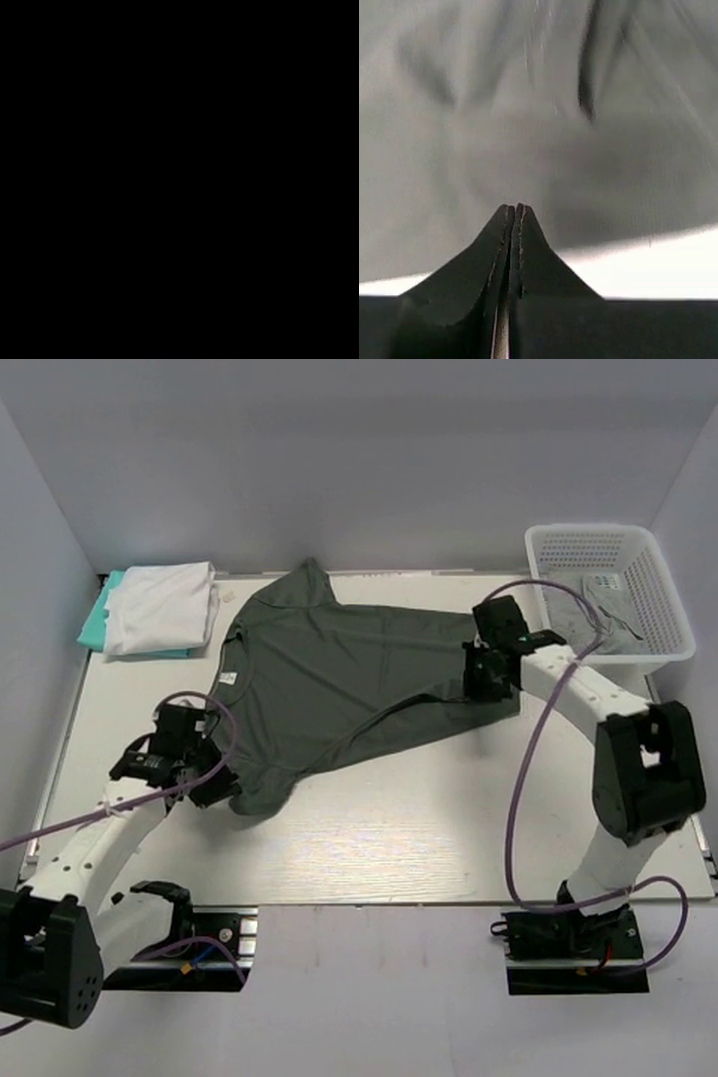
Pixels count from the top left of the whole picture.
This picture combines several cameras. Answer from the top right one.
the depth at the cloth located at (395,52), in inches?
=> approx. 7 in
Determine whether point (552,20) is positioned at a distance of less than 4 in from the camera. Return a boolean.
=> false
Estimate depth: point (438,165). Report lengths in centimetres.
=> approx. 20 cm
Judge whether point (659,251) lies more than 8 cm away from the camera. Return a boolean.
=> true
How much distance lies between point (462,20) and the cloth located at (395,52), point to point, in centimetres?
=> approx. 3 cm
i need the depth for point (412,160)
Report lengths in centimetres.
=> approx. 20 cm
